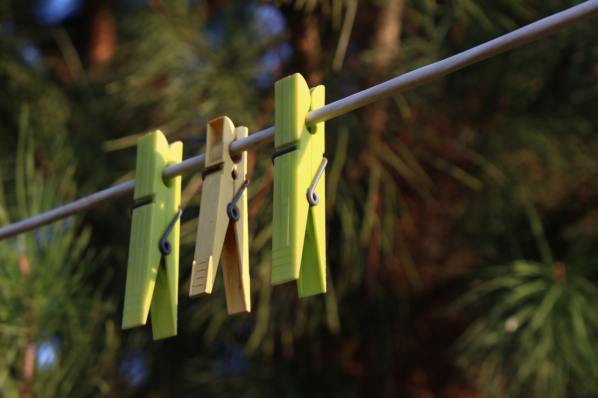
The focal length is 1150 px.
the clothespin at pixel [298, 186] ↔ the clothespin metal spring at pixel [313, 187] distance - 0.6 cm
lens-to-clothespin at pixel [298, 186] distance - 39.0 cm
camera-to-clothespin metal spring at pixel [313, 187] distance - 39.3 cm
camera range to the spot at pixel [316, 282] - 38.3 cm
